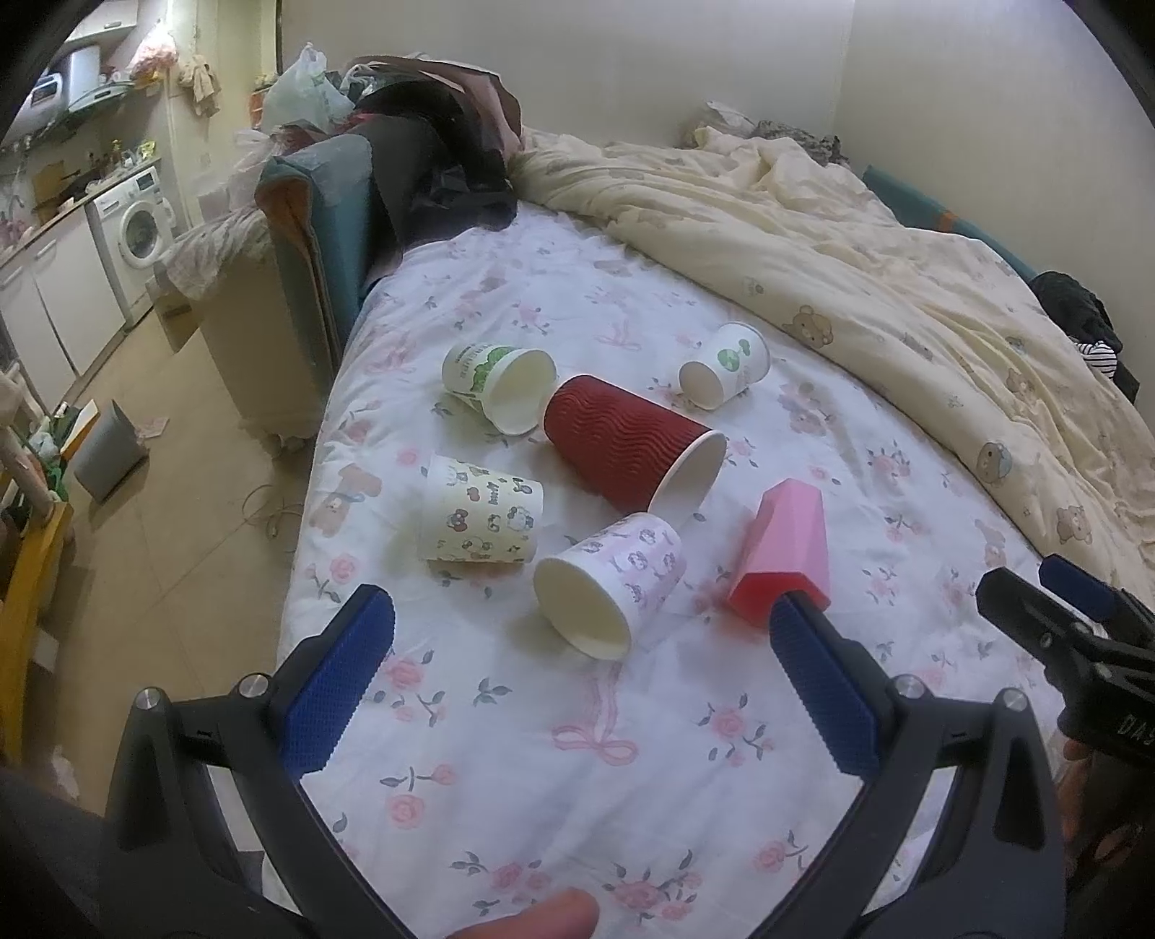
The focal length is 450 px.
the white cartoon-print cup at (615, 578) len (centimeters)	8.9
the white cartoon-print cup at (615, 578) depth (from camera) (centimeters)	21.8
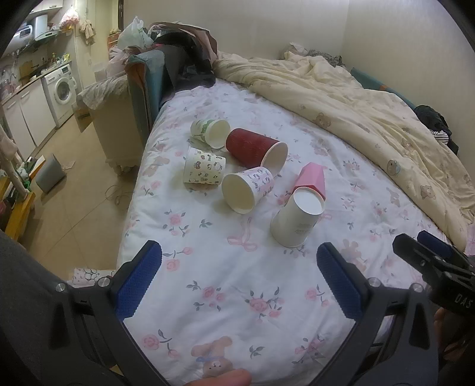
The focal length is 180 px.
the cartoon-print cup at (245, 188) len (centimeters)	9.0
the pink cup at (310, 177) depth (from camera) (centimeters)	31.7
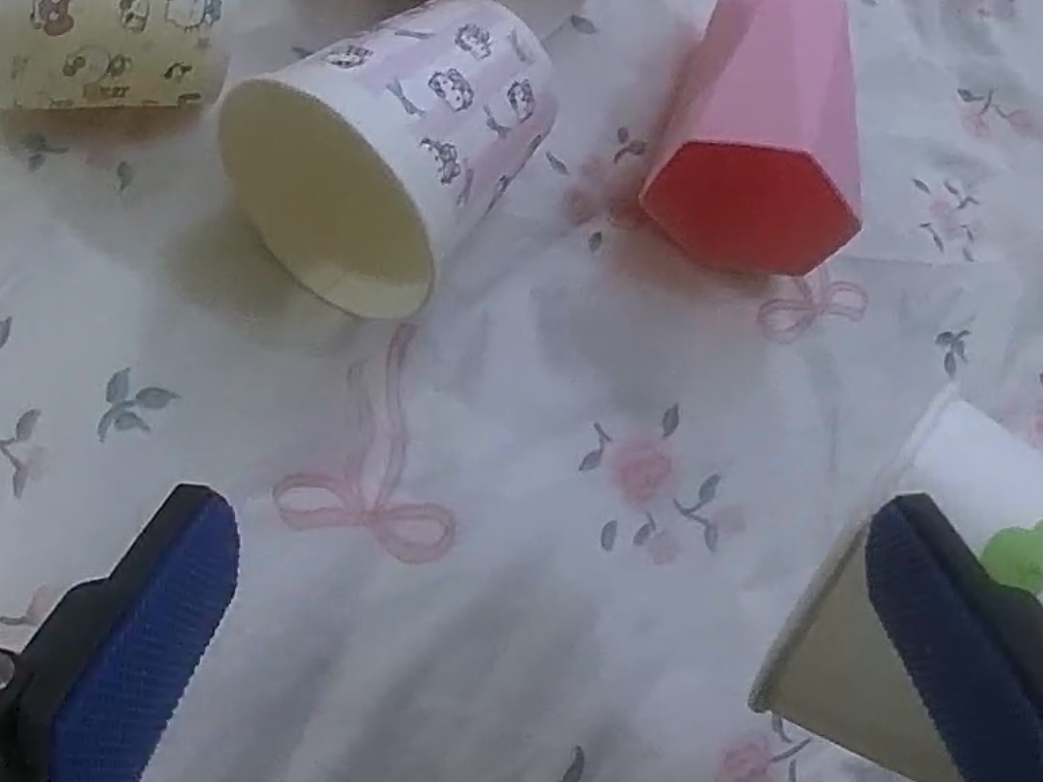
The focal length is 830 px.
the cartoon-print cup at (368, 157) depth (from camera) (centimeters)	17.4
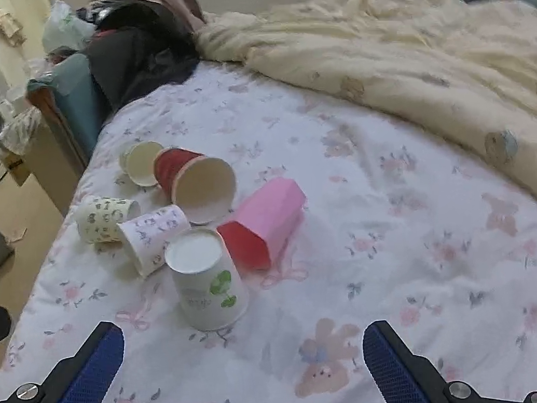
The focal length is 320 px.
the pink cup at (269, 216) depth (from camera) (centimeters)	31.9
